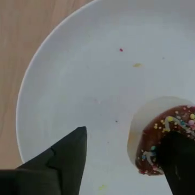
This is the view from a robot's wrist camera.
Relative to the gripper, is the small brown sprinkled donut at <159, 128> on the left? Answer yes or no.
no

